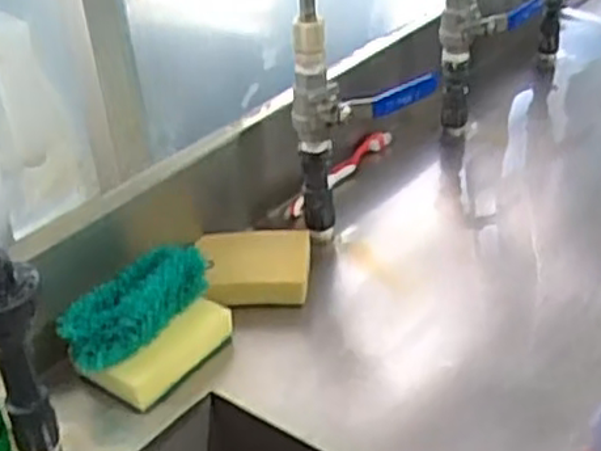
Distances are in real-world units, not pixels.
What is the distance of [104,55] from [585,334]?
456mm

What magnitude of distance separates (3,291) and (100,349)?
111mm

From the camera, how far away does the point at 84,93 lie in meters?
0.741

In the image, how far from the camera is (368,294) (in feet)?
2.320

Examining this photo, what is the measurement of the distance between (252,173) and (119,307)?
21.1 centimetres

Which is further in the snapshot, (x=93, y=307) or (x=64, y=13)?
(x=64, y=13)

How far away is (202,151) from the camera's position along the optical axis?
720mm

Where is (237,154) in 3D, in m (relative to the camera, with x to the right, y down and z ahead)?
(-0.055, -0.063, 0.750)

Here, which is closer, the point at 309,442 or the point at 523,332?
the point at 309,442

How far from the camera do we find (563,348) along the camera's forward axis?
2.031 ft

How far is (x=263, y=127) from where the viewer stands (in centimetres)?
76.4

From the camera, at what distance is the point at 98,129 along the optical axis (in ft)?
2.511

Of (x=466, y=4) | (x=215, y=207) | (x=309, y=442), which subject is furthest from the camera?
(x=466, y=4)

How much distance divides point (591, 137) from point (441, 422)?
0.719 meters

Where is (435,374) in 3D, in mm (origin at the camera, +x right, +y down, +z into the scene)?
(100, 110, 621)

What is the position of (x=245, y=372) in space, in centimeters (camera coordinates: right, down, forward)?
(-4.1, 11.1, 63.8)

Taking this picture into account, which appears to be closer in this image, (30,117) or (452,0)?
(30,117)

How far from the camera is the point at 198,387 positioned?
623 millimetres

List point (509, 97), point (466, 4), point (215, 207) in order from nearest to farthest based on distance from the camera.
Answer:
point (215, 207)
point (466, 4)
point (509, 97)

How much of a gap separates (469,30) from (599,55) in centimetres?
35.7

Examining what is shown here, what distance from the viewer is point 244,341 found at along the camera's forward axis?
67.2 cm

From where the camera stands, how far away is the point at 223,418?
625 millimetres

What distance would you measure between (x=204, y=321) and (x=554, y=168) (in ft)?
2.274
